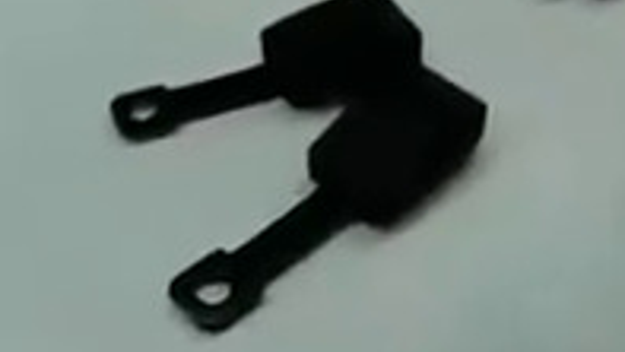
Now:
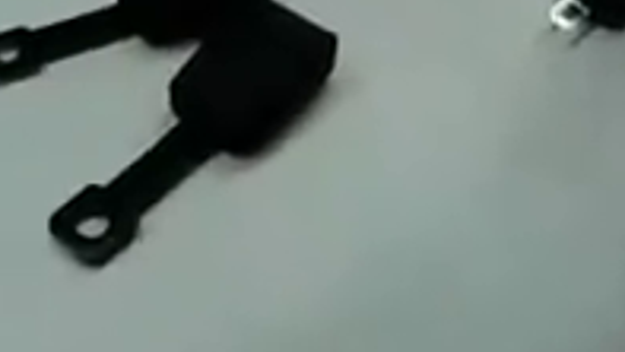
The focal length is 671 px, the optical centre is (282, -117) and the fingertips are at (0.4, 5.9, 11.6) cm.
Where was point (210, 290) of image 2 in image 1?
out of view
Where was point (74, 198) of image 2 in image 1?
[198, 263]
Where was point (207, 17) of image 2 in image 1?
[354, 80]
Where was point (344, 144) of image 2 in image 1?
[491, 214]
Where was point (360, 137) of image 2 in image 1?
[508, 207]
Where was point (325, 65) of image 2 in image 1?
[473, 133]
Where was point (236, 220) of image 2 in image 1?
[371, 291]
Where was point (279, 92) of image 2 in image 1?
[423, 161]
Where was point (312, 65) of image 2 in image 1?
[460, 132]
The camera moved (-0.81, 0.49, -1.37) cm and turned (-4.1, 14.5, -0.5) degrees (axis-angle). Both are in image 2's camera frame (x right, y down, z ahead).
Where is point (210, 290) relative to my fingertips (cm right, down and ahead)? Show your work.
Match in image 1: out of view, so can't triangulate
Depth by eye ~ 21.8 cm
Right of the camera ~ -2.7 cm
Down from the camera ~ 15.3 cm
Offset = (right, down, depth) - fingertips = (-2.7, 15.3, 21.8) - (0.4, 5.9, 11.6) = (-3.1, 9.4, 10.2) cm
Would closing now pinch that exact spot? no
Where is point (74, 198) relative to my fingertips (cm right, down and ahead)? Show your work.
Match in image 1: (198, 263)
Lens distortion: too large to triangulate
Depth by eye ~ 24.0 cm
Right of the camera ~ -8.4 cm
Down from the camera ~ 12.7 cm
Offset = (right, down, depth) - fingertips = (-8.4, 12.7, 24.0) - (0.4, 5.9, 11.6) = (-8.8, 6.8, 12.4) cm
Would closing now pinch that exact spot? no
